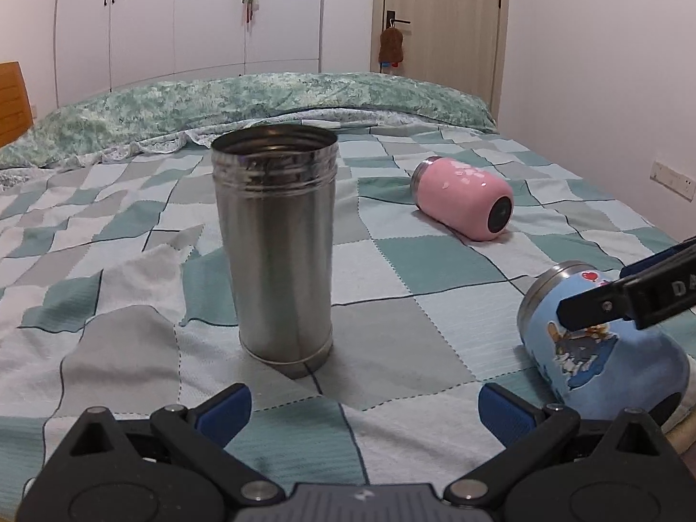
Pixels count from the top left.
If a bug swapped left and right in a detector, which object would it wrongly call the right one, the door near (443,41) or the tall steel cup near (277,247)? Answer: the tall steel cup
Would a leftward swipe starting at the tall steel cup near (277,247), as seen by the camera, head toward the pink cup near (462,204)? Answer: no
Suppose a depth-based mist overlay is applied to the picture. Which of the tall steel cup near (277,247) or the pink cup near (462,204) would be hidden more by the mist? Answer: the pink cup
